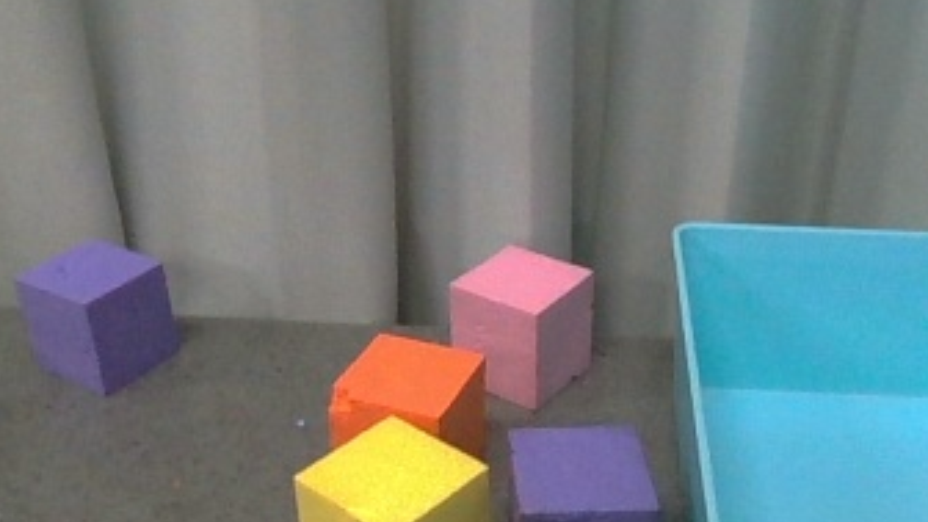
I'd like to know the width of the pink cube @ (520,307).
approximately 3.1 in
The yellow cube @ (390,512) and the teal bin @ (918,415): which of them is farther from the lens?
the teal bin
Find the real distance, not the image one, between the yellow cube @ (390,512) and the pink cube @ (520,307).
approximately 7.3 in
